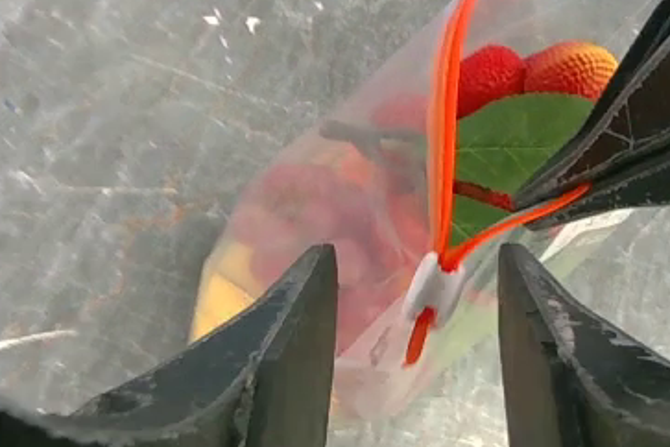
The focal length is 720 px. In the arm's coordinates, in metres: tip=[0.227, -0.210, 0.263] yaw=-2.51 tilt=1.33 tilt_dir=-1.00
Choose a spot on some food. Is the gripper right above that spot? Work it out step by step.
Food: pixel (573, 67)
Spot straight below the gripper: (312, 406)
Gap right in the image: about 0.064 m
Gap up in the image: about 0.084 m
Image right, in the arm's axes = (cos(yaw), sin(yaw)) = (cos(-2.51), sin(-2.51)) = (-0.807, -0.590)
Image up, in the arm's axes = (-sin(yaw), cos(yaw)) = (0.590, -0.807)
Move = gap right * image right + gap up * image up = 0.064 * (-0.807, -0.590) + 0.084 * (0.590, -0.807) = (-0.002, -0.106) m
Goal = tip + move = (0.227, -0.210) + (-0.002, -0.106) = (0.225, -0.316) m
Length of the move = sqrt((-0.002)^2 + (-0.106)^2) = 0.106 m
Lined up (within 0.02 m)? 0.106 >= 0.02, so no
